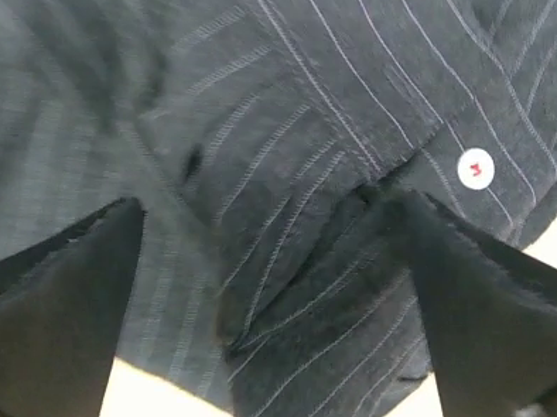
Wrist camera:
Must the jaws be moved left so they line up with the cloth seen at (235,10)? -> yes
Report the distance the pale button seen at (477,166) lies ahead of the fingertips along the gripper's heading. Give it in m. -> 0.021 m
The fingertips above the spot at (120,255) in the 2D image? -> yes
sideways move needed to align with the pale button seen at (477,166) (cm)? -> right by 6.2 cm
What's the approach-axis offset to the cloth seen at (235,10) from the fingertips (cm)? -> 5.2 cm
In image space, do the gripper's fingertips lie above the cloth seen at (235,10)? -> no
